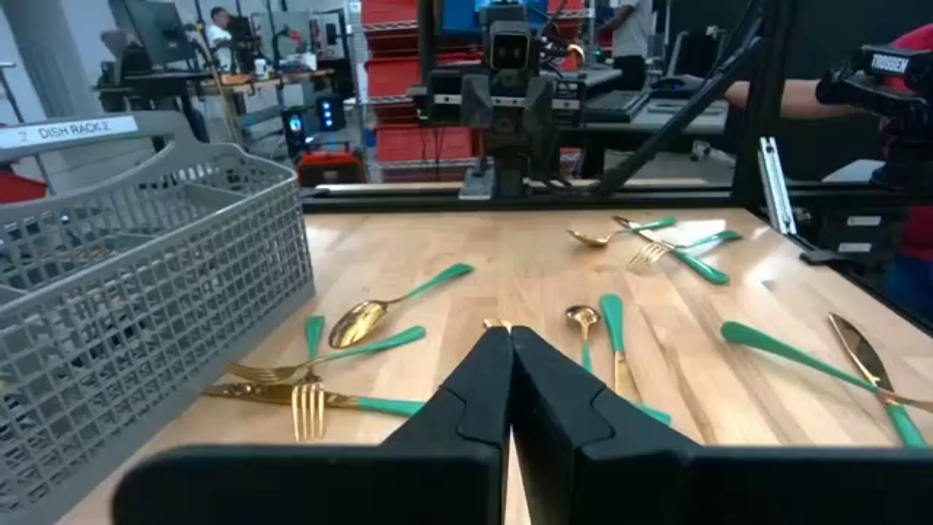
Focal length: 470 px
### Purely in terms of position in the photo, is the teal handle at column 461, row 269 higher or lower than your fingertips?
higher

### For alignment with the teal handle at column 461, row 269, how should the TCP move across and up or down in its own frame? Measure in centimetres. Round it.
left: 2 cm; down: 13 cm

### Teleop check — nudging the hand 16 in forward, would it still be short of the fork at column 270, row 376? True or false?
false

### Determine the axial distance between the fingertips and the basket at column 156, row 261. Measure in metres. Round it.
about 0.22 m

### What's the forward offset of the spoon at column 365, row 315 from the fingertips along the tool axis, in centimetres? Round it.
about 32 cm

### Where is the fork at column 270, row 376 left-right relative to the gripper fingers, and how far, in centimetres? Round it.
left: 17 cm

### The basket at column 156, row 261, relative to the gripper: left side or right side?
left

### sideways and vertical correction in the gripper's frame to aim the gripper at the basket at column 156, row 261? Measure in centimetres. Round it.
left: 23 cm; down: 5 cm

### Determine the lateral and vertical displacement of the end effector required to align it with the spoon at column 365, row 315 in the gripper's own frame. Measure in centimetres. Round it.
left: 11 cm; down: 14 cm

